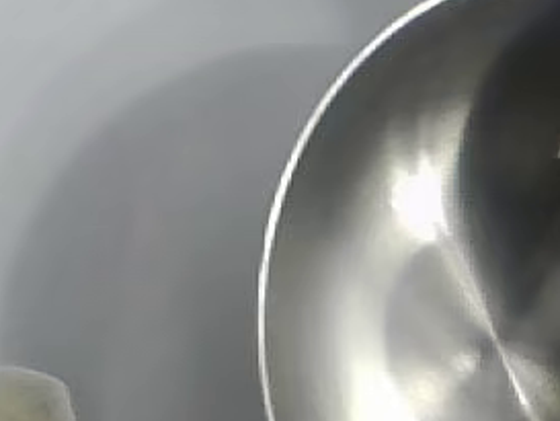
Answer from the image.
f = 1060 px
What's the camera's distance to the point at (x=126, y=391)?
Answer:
Approximately 0.351 m
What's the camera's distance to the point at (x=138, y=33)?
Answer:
Approximately 0.369 m
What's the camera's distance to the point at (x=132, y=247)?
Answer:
Approximately 0.358 m
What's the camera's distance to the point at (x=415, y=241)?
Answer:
Approximately 0.355 m
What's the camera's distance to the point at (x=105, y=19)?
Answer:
Approximately 0.367 m
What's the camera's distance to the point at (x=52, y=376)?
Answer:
Approximately 0.345 m
